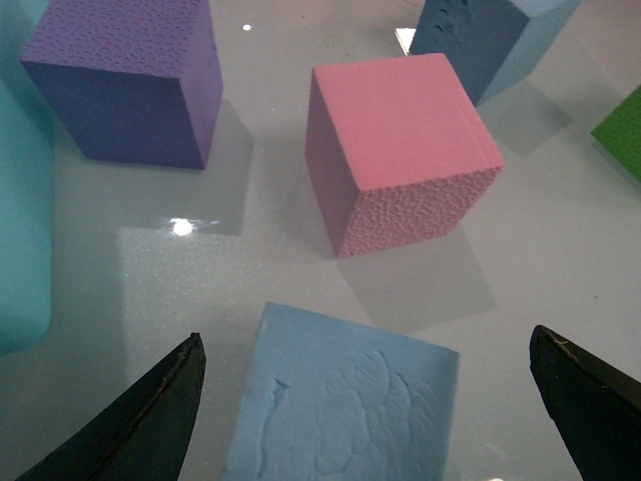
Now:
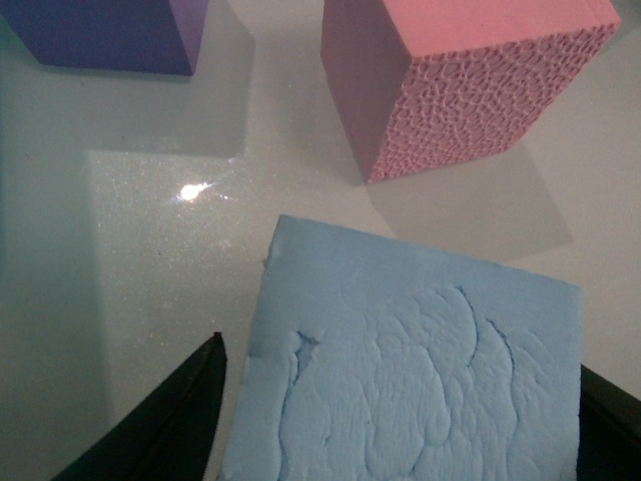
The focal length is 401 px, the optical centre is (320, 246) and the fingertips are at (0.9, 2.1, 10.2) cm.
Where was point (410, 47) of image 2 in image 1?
[358, 184]
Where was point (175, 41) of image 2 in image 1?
[192, 146]
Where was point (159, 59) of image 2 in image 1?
[179, 158]
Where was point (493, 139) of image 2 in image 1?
[432, 229]
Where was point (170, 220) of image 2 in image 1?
[183, 284]
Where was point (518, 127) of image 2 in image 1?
[450, 221]
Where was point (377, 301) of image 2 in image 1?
[327, 360]
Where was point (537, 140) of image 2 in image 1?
[472, 224]
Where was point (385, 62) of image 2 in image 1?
[344, 185]
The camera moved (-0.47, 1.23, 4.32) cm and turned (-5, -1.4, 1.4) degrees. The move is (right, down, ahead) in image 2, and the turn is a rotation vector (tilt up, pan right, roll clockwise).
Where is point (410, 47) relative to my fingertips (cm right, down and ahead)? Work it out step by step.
In image 1: (358, 184)
Lens distortion: small
Without the rotation = (358, 184) rotated by (5, 1.4, -1.4) degrees = (367, 146)
Shift in y = 146 - 47 = 99 px
Pixels from centre = 146 - 246 = -100 px
Depth = (focal length · move down - pixels from centre · move ahead) / shift = (401 · 1.23 - (-100) · 4.32) / 99 = (493.23 - (-432)) / 99 = 925.23 / 99 = 9.3 cm
Right of the camera = (x - centre x) · depth / focal length = (410 - 320) · 9.3 / 401 = 2.1 cm
Down from the camera = (y - centre y) · depth / focal length = (47 - 246) · 9.3 / 401 = -4.6 cm
From the fingertips = (right, down, depth) - fingertips = (2.1, -4.6, 9.3) - (0.9, 2.1, 10.2) = (1.2, -6.7, -0.9) cm
Between the fingers? no
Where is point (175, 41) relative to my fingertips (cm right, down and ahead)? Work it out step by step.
In image 1: (192, 146)
Lens distortion: small
Without the rotation = (192, 146) rotated by (5, 1.4, -1.4) degrees = (197, 112)
Shift in y = 112 - 41 = 71 px
Pixels from centre = 112 - 246 = -134 px
Depth = (focal length · move down - pixels from centre · move ahead) / shift = (401 · 1.23 - (-134) · 4.32) / 71 = (493.23 - (-578.88)) / 71 = 1072.11 / 71 = 15.1 cm
Right of the camera = (x - centre x) · depth / focal length = (175 - 320) · 15.1 / 401 = -5.5 cm
Down from the camera = (y - centre y) · depth / focal length = (41 - 246) · 15.1 / 401 = -7.7 cm
From the fingertips = (right, down, depth) - fingertips = (-5.5, -7.7, 15.1) - (0.9, 2.1, 10.2) = (-6.4, -9.8, 4.9) cm
Between the fingers? no
